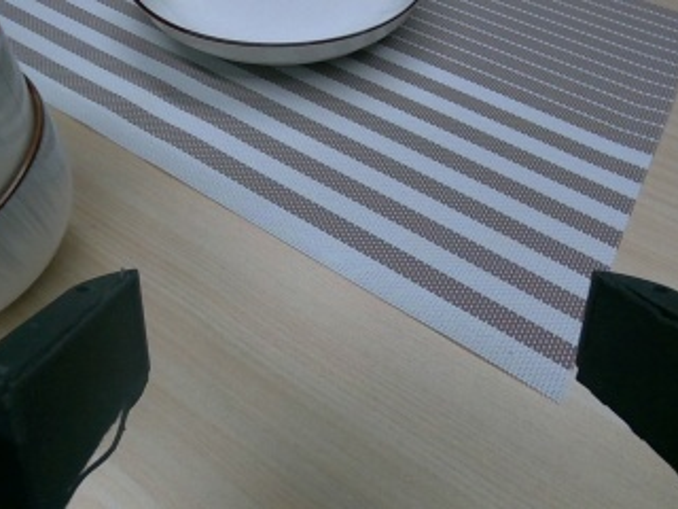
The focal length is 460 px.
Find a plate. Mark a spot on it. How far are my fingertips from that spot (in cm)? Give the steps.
Where the fingertips would meet: pixel (357, 281), depth ≈ 11.2 cm
Plate: pixel (242, 28), depth ≈ 27.6 cm
Forward = object depth − fingertip depth = 27.6 − 11.2 = 16.4 cm
Right of the fingertips ≈ -5.6 cm
Down from the fingertips ≈ -14.2 cm
Total distance = √(forward² + right² + down²) = √(16.4² + (-5.6)² + (-14.2)²) = 22.4 cm
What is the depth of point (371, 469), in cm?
15.9
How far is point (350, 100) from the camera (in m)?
0.255
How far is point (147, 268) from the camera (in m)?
0.197
